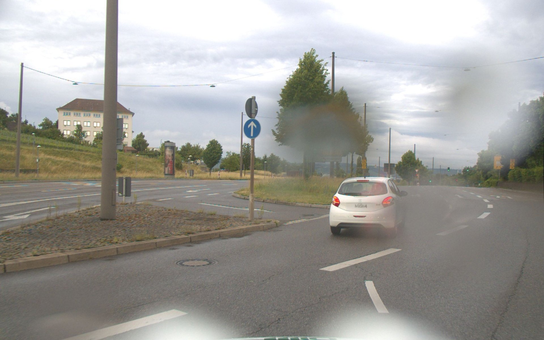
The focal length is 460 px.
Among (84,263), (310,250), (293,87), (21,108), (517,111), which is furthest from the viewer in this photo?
(517,111)

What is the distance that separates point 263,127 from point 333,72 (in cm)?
2922

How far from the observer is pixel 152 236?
9.81m

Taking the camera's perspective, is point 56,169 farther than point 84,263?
Yes

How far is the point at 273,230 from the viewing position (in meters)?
13.0

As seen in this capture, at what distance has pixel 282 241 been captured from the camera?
34.6 feet

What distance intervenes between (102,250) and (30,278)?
1.65m

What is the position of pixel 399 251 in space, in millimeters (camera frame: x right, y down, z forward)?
(2499, 1629, 9249)

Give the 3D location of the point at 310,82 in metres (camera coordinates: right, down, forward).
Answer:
(2.60, -6.18, 35.12)

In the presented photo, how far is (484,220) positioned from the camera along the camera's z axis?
16.0 meters

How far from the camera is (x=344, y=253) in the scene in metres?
9.02

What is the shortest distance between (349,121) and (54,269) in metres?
43.0

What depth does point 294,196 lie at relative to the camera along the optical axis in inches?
1011

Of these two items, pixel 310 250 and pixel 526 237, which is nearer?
pixel 310 250

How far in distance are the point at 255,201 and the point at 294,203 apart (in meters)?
2.73

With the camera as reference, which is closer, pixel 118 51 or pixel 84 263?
pixel 84 263

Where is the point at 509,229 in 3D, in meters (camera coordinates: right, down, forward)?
(6.69, 1.71, 13.12)

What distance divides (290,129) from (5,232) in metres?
24.9

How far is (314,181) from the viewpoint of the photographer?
34569mm

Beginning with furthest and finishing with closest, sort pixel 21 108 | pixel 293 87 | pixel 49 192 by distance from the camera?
pixel 21 108, pixel 293 87, pixel 49 192

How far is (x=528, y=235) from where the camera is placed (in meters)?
11.9

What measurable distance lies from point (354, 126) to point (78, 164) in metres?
49.6

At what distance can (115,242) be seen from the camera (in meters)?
9.11
